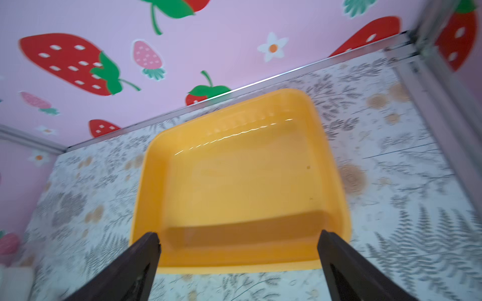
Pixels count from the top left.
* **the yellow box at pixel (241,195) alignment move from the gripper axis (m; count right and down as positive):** 0.01, 0.13
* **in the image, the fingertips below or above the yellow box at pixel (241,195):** below
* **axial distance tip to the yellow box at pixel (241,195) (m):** 0.19
